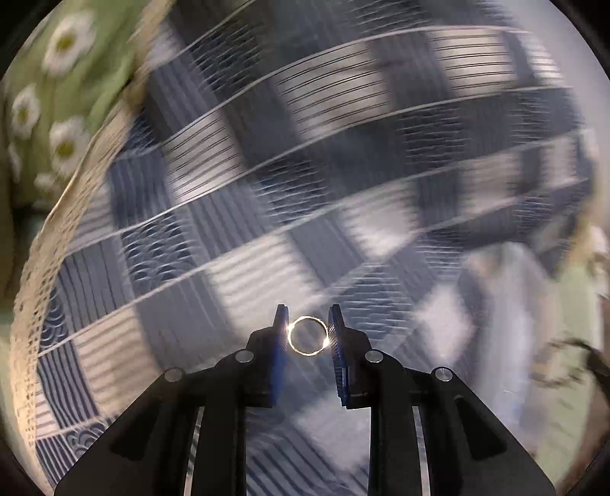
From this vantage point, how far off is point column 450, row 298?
9.9 in
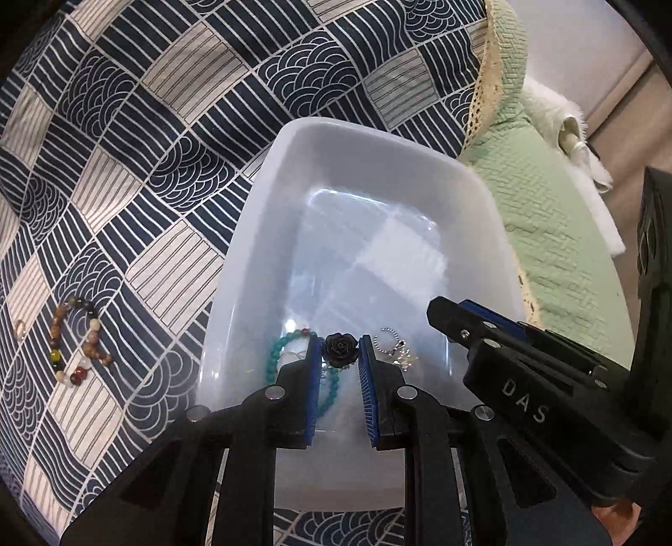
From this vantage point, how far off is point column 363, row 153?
8.9 in
